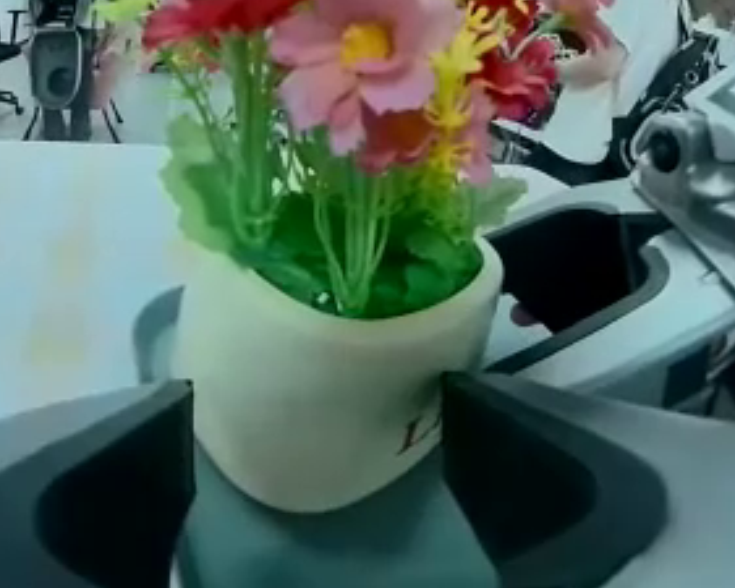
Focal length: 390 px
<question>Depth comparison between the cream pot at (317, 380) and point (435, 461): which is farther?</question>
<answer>point (435, 461)</answer>
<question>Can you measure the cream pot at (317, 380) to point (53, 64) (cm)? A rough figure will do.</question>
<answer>247</answer>
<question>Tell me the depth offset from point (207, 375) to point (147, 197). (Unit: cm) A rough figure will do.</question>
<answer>15</answer>
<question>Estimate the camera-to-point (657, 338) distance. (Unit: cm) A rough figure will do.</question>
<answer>11</answer>
